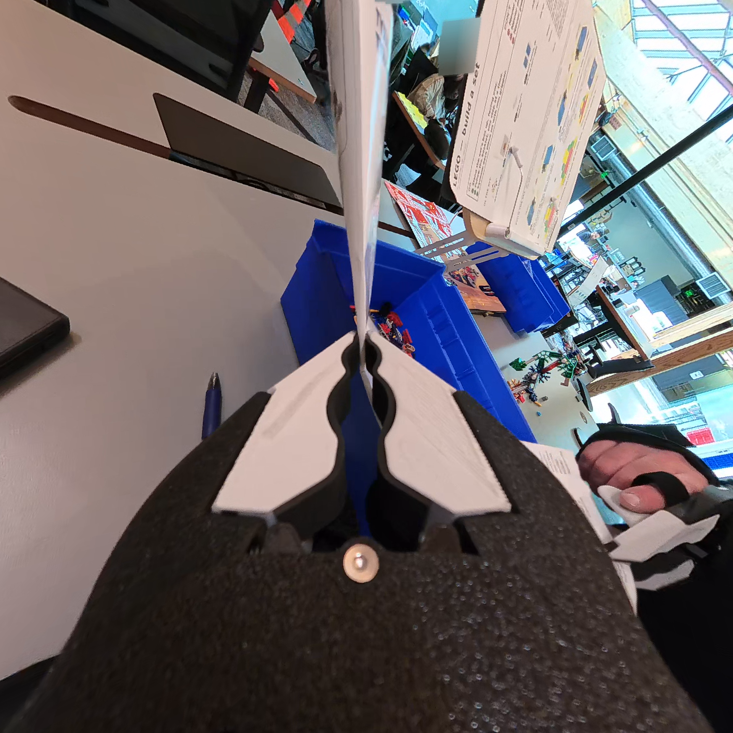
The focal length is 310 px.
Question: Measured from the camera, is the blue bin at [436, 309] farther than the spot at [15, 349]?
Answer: yes

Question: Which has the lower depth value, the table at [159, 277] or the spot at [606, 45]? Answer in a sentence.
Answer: The table at [159, 277] and the spot at [606, 45] differ in depth, and the closer of them is the table at [159, 277].

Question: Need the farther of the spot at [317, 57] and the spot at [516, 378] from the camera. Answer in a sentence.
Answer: Out of the spot at [317, 57] and the spot at [516, 378], the one further from the camera is the spot at [317, 57].

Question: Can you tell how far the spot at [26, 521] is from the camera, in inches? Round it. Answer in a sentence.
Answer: The estimated depth of the spot at [26, 521] from the camera is 6 in.

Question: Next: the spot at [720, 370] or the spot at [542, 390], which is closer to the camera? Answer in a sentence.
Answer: Between the spot at [720, 370] and the spot at [542, 390], the one that comes first in depth is the spot at [542, 390].

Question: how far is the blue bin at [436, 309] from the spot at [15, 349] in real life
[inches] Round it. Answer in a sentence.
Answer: The actual distance between the spot at [15, 349] and the blue bin at [436, 309] is close to 15 in.

